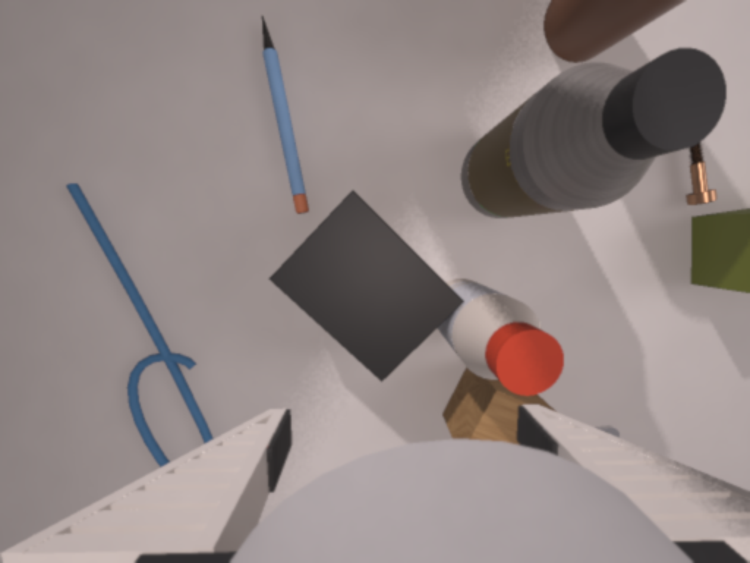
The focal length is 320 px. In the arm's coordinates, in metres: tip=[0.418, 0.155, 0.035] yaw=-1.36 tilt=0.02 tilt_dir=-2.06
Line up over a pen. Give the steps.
Pen: at (284, 122)
Spot straight below the gripper: (385, 333)
Offset right in the image ≈ -0.062 m
Offset up in the image ≈ 0.129 m
Image right, in the arm's axes = (cos(yaw), sin(yaw)) = (cos(-1.36), sin(-1.36)) = (0.209, -0.978)
Image up, in the arm's axes = (-sin(yaw), cos(yaw)) = (0.978, 0.209)
Move = offset right * image right + offset up * image up = -0.062 * (0.209, -0.978) + 0.129 * (0.978, 0.209) = (0.113, 0.088) m
New position = tip + move = (0.418, 0.155) + (0.113, 0.088) = (0.531, 0.243) m
Length of the move = sqrt(0.113^2 + 0.088^2) = 0.143 m
Lined up before the move (within 0.02 m)? 0.143 >= 0.02, so no
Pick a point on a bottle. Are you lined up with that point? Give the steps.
Bottle: at (501, 339)
Spot straight below the gripper: (385, 333)
Offset right in the image ≈ 0.048 m
Offset up in the image ≈ 0.010 m
Image right, in the arm's axes = (cos(yaw), sin(yaw)) = (cos(-1.36), sin(-1.36)) = (0.209, -0.978)
Image up, in the arm's axes = (-sin(yaw), cos(yaw)) = (0.978, 0.209)
Move = offset right * image right + offset up * image up = 0.048 * (0.209, -0.978) + 0.010 * (0.978, 0.209) = (0.020, -0.045) m
New position = tip + move = (0.418, 0.155) + (0.020, -0.045) = (0.438, 0.110) m
Length of the move = sqrt(0.020^2 + (-0.045)^2) = 0.049 m
Lined up (within 0.02 m)? 0.049 >= 0.02, so no
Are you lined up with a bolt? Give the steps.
Bolt: at (699, 179)
Spot straight below the gripper: (385, 333)
Offset right in the image ≈ 0.222 m
Offset up in the image ≈ 0.091 m
Image right, in the arm's axes = (cos(yaw), sin(yaw)) = (cos(-1.36), sin(-1.36)) = (0.209, -0.978)
Image up, in the arm's axes = (-sin(yaw), cos(yaw)) = (0.978, 0.209)
Move = offset right * image right + offset up * image up = 0.222 * (0.209, -0.978) + 0.091 * (0.978, 0.209) = (0.135, -0.198) m
New position = tip + move = (0.418, 0.155) + (0.135, -0.198) = (0.553, -0.043) m
Length of the move = sqrt(0.135^2 + (-0.198)^2) = 0.240 m
Lined up (within 0.02 m)? 0.240 >= 0.02, so no
